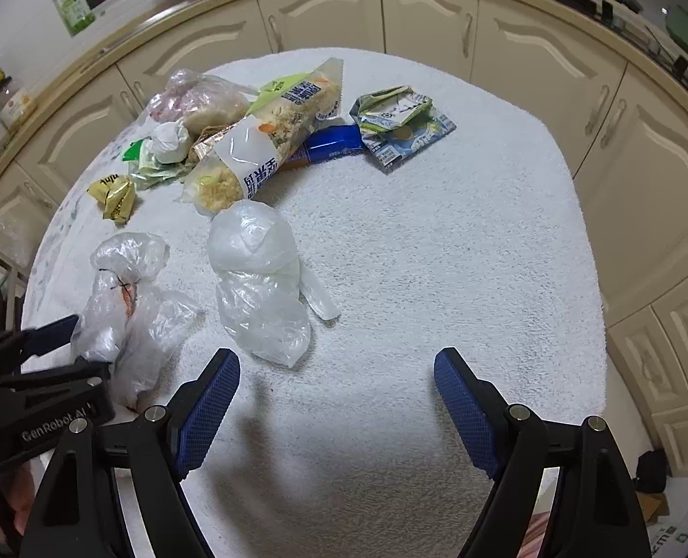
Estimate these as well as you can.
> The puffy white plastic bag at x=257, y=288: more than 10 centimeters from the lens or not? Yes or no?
Yes
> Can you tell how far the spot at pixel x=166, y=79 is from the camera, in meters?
Approx. 0.605 meters
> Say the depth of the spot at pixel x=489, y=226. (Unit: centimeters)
Approx. 15.8 centimeters
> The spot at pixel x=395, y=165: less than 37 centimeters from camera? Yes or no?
Yes
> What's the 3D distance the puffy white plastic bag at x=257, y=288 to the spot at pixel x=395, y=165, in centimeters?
Approx. 12.6 centimeters
